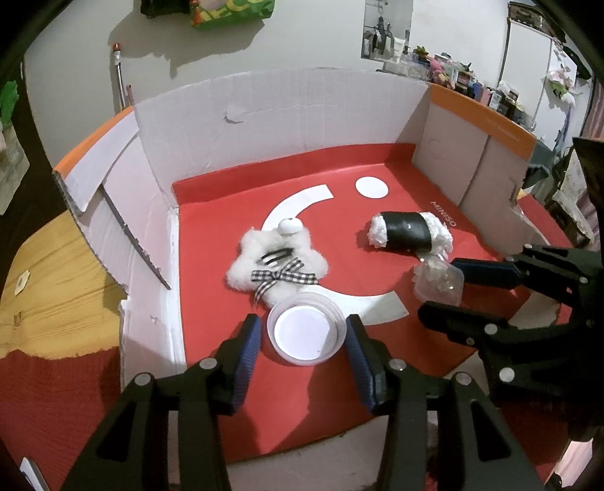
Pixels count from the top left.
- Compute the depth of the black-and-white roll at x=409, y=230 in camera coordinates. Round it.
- 6 inches.
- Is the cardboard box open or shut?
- The box is open at the top.
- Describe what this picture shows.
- Black robot grippers reach into a red-bottomed cardboard box holding a fluffy white star-shaped ornament with a checked bow, a round clear-rimmed container and a black-and-white roll.
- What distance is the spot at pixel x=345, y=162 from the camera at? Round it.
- 8 inches.
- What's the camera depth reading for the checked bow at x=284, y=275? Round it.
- 5 inches.
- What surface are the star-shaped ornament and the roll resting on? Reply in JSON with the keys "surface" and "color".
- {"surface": "bottom of a cardboard box", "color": "red with white markings"}
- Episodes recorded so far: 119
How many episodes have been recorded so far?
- 119 episodes
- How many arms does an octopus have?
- An octopus has eight arms.
